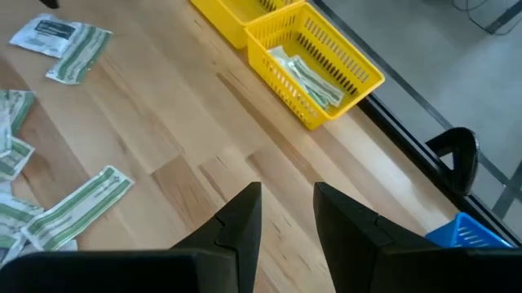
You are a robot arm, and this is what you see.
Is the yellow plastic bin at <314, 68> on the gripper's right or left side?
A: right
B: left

A

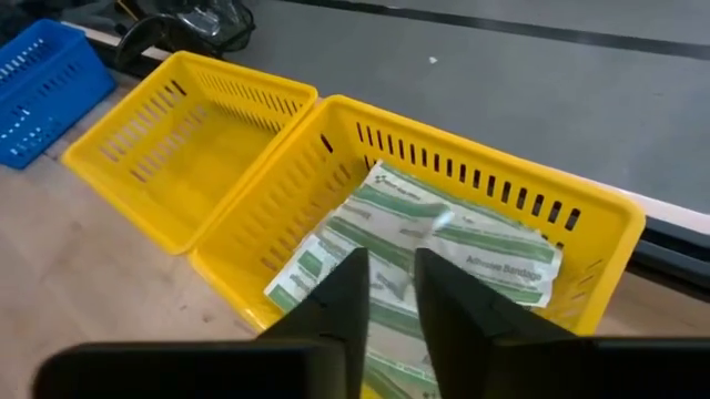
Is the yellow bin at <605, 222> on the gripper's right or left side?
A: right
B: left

A

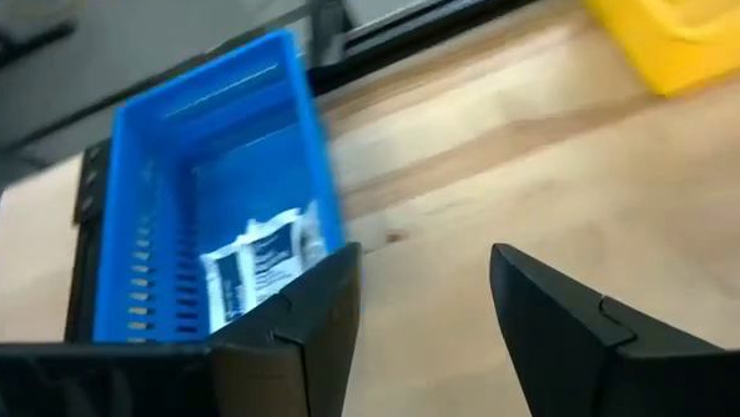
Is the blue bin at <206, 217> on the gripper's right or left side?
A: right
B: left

B

